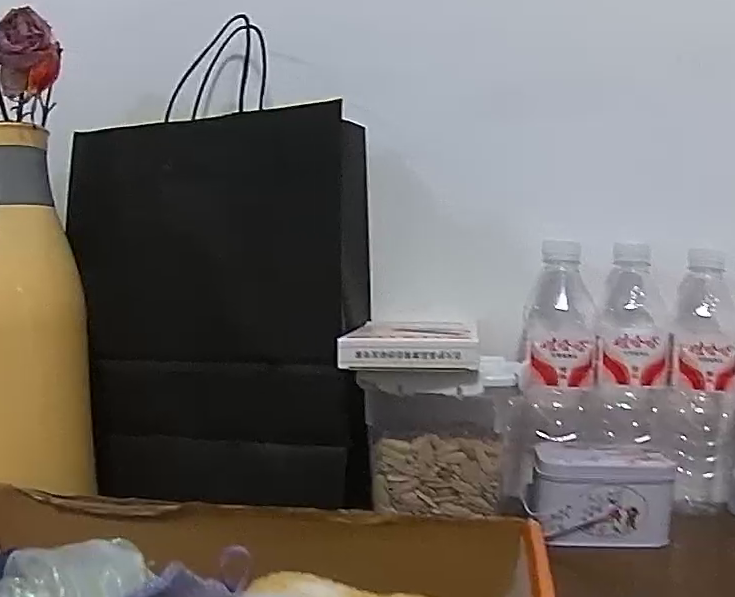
Q: Distance of the point at <277, 335> from the lens?
A: approximately 567 mm
Q: How much further away from here is the point at <131, 156> than the point at <4, 340>?
A: approximately 142 mm
Q: Is the point at <651, 96> nearer to the camera than the point at <48, 433>, or the other way round?
A: the point at <48, 433>
Q: From where this photo was taken, how far away is the point at <273, 299>?
A: approximately 569 mm
Q: Depth of the point at <709, 503> from the viewer?
A: approximately 589 mm
Q: Please compute the straight-line distance between the point at <4, 340> and the point at <48, 433>.
A: approximately 74 mm
Q: Compute the norm of the vector from the point at <131, 156> to the point at <277, 335>.
A: approximately 207 mm
